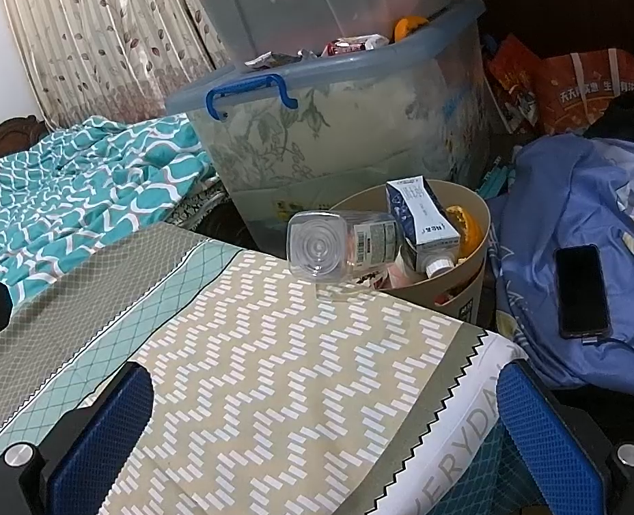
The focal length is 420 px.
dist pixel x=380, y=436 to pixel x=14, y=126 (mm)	2687
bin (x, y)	x=476, y=261
